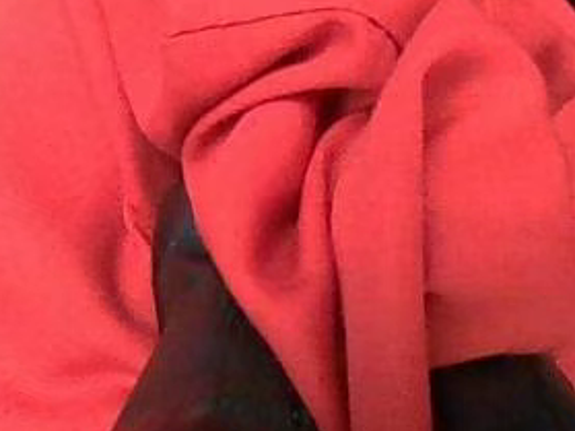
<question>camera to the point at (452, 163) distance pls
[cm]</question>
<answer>about 6 cm</answer>
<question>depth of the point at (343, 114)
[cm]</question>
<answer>about 7 cm</answer>
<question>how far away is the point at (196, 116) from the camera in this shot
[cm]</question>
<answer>about 8 cm</answer>
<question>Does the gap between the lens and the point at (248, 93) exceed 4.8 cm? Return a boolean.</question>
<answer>true</answer>
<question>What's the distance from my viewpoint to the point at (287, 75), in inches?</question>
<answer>about 3 in</answer>
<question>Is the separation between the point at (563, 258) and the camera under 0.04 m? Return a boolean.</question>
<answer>false</answer>
